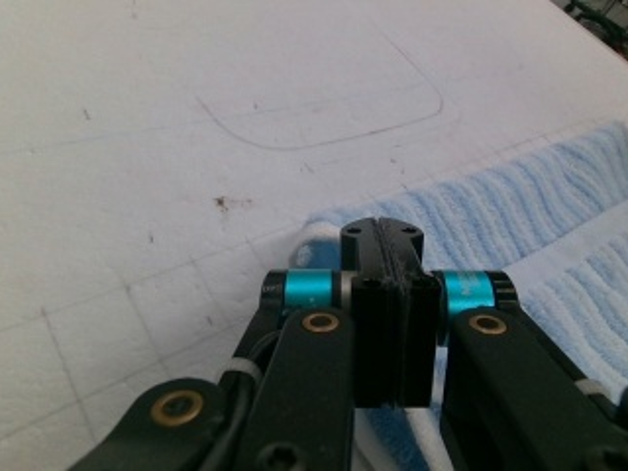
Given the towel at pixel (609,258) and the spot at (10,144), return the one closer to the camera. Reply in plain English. It's the spot at (10,144).
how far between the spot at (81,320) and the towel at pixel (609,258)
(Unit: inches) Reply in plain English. About 9.0 in apart.
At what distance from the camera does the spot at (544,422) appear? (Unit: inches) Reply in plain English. It's 2.0 in away.
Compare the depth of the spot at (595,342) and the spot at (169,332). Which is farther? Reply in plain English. My answer is the spot at (595,342).
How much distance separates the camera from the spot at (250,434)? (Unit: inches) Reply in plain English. I'd estimate 2.0 in.
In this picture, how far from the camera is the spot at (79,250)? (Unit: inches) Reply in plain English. Roughly 4.9 in from the viewpoint.
